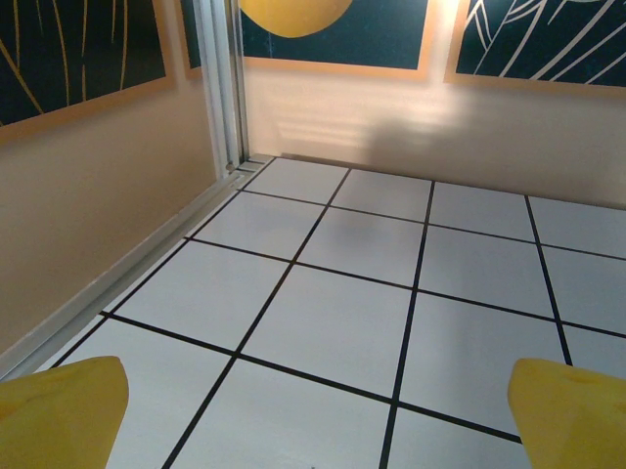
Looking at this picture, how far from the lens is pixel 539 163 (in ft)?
1.44

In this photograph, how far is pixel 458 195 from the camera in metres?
0.42

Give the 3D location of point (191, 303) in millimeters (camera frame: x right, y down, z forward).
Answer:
(-87, 48, 280)

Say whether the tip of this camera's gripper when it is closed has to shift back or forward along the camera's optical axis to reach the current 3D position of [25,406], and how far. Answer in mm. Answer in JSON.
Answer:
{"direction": "back", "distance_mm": 26}

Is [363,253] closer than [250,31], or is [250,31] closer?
[363,253]

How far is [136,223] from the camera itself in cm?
39.6

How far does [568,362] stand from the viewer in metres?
0.24

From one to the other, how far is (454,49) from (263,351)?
1.214 ft

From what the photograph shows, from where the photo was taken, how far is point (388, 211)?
15.46 inches

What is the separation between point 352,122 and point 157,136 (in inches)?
9.12

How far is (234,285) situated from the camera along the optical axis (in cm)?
29.6

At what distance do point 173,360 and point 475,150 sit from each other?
15.60 inches

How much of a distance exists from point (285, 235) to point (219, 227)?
6.4cm

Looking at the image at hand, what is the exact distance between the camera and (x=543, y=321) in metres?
0.27

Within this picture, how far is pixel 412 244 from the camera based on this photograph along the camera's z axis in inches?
13.54

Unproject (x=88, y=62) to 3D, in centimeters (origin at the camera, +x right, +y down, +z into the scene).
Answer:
(-18.8, -14.7, 32.3)

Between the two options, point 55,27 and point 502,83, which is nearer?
point 55,27

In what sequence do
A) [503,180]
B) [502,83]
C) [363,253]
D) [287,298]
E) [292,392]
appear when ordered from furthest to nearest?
1. [503,180]
2. [502,83]
3. [363,253]
4. [287,298]
5. [292,392]

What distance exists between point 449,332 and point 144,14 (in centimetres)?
39.5

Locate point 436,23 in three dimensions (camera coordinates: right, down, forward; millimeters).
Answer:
(133, -225, 406)

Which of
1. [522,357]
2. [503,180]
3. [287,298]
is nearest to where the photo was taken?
[522,357]

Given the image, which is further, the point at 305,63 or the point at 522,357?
the point at 305,63

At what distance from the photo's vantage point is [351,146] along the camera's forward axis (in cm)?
50.3

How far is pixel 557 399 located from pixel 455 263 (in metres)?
0.26

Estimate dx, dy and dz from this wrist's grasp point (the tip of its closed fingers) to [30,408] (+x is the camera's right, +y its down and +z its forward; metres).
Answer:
(-0.050, -0.004, -0.027)

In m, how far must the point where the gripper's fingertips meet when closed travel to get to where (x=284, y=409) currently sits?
0.13

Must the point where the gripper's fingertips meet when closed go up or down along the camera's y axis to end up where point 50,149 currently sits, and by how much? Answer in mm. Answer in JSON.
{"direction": "up", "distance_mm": 102}
